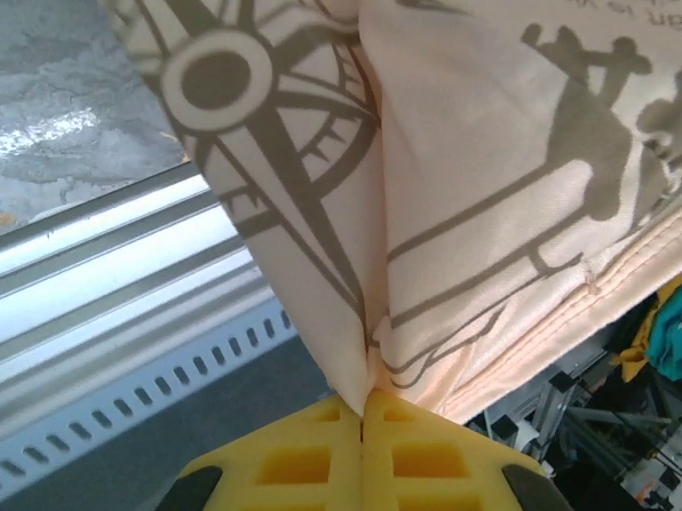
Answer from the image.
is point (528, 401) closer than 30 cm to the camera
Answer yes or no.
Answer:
No
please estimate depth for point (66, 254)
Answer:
Around 18.0 cm.
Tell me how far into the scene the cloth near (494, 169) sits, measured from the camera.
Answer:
The camera is 7.9 cm from the cloth near (494, 169).
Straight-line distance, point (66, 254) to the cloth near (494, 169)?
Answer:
Best guess: 17.0 cm.
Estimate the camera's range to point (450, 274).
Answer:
I'd say 8.0 cm.
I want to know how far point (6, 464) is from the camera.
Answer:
Approximately 22.1 cm.
